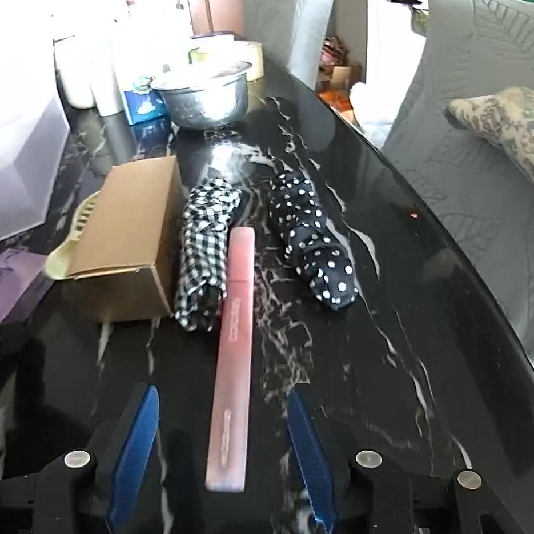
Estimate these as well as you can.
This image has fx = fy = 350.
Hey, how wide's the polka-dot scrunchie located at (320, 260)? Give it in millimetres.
Somewhere near 26 millimetres.

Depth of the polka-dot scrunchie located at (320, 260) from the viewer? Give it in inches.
Somewhere near 6.3 inches.

